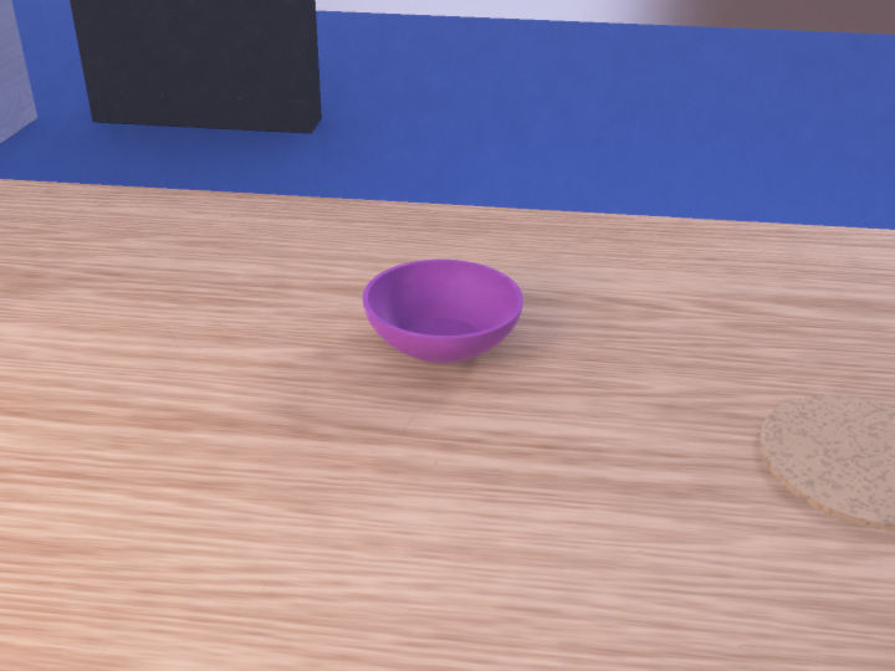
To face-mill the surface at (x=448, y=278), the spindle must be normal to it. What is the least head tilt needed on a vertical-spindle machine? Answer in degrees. 64°.
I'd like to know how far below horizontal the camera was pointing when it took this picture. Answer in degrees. 32°.
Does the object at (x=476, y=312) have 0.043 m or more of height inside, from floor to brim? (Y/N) N.
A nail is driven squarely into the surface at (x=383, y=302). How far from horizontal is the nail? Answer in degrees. 33°.
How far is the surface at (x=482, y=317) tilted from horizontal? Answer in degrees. 41°.
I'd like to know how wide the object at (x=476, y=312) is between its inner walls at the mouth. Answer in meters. 0.088 m.
